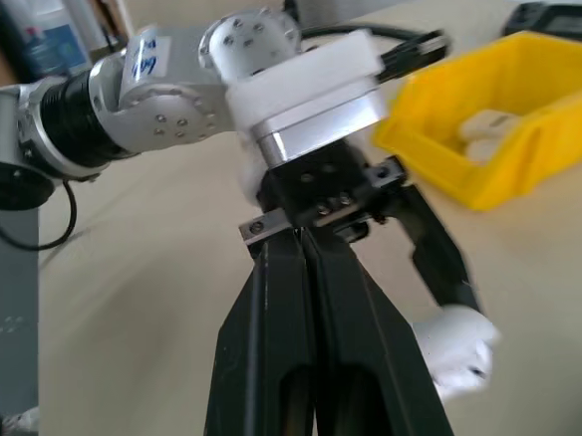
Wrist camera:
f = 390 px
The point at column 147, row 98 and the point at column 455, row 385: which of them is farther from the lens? I think the point at column 147, row 98.
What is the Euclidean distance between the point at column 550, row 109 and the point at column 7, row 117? About 355 mm apart.
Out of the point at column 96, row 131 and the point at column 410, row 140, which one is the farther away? Probably the point at column 410, row 140.
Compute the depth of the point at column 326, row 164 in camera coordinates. 148 mm or so.
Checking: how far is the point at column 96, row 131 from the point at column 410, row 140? Best guess: 237 mm.
